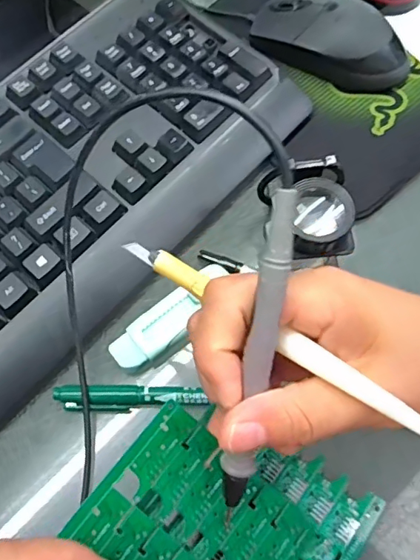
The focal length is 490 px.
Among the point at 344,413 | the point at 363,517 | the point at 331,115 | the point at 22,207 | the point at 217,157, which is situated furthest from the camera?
the point at 331,115

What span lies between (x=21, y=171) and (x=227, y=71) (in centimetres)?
15.1

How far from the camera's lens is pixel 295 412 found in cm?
17.5

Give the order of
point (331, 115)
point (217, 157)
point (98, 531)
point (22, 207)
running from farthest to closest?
point (331, 115) → point (217, 157) → point (22, 207) → point (98, 531)

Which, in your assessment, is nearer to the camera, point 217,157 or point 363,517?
point 363,517

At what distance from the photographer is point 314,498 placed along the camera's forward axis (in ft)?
0.756

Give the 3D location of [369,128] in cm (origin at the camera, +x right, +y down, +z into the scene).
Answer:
(10.8, -10.5, 35.4)

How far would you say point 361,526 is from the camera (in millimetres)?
226

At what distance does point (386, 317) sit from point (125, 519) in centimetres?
13.2

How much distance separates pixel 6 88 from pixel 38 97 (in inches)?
0.95

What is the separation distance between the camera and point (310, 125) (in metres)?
0.350

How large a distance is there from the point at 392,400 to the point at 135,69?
0.850 ft

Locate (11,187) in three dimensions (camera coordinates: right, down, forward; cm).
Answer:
(-12.0, -5.6, 28.7)

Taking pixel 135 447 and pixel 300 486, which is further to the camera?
pixel 300 486

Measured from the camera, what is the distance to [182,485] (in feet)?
0.695

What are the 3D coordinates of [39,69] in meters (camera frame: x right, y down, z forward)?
(-0.113, -0.139, 0.317)

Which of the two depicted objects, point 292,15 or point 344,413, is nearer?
point 344,413

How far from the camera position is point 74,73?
0.318m

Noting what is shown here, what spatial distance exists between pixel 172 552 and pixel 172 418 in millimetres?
54

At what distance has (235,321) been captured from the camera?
0.174 meters

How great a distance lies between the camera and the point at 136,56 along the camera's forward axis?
0.328 m

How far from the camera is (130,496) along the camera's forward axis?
0.673 feet

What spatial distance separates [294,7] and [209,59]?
0.081 metres
